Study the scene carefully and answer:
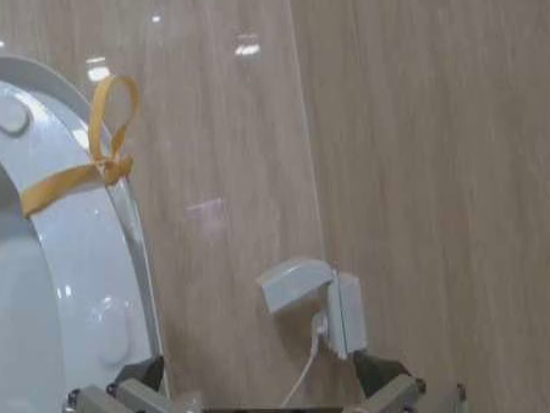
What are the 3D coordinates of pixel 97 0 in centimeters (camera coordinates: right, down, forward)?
(-33.1, -28.7, 73.0)

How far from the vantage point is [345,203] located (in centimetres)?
66.2

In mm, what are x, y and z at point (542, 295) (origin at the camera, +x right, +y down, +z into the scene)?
(202, 51, 309)

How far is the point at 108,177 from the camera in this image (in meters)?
0.381

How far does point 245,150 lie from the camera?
29.07 inches

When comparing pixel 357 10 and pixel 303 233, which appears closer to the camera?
pixel 357 10

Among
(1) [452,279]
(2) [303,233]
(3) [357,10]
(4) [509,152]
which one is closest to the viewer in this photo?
(4) [509,152]

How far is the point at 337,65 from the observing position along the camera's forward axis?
2.091 feet

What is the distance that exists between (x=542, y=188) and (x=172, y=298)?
0.553 meters

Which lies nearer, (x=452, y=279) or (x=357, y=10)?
(x=452, y=279)

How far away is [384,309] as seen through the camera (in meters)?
0.565

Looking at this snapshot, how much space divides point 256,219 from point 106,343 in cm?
42.3

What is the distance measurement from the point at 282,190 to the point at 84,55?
409mm

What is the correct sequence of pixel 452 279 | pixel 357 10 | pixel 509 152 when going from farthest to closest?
pixel 357 10
pixel 452 279
pixel 509 152

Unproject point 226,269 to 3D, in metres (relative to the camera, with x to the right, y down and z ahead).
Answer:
(-0.087, 0.085, 0.706)

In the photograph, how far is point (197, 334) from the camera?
2.242ft

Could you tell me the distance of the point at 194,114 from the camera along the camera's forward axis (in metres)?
0.735

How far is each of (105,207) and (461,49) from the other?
1.127 feet

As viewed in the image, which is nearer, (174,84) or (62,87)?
(62,87)

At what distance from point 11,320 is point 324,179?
0.513 m

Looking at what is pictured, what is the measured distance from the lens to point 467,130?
372 mm

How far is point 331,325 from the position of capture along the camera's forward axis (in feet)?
2.061

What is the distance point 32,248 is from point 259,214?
0.386 m
